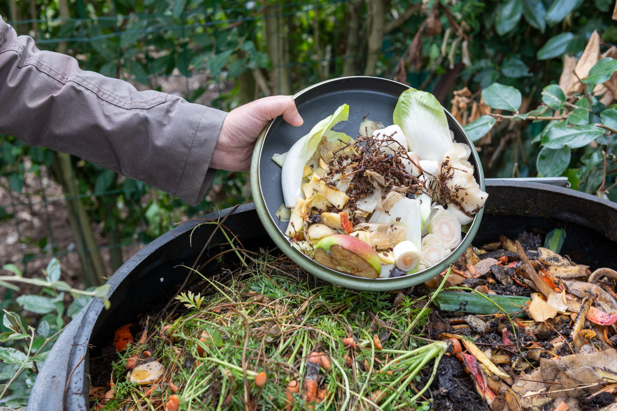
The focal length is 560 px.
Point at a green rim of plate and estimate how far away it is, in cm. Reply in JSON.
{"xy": [341, 275], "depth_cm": 59.0}
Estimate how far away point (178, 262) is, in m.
0.685
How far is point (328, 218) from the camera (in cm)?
63.6
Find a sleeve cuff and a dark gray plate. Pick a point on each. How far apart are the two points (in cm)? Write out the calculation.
Sleeve cuff: at (200, 157), depth: about 69.2 cm
Dark gray plate: at (312, 113), depth: about 71.3 cm
Offset in the image plane: about 15.1 cm
Depth offset = 71.3 - 69.2 = 2.1 cm
Straight-line distance = sqrt(offset in the image plane^2 + depth offset^2) = sqrt(15.1^2 + 2.1^2) = 15.2 cm
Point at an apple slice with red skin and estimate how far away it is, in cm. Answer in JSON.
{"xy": [348, 256], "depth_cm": 57.6}
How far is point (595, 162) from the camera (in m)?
0.801
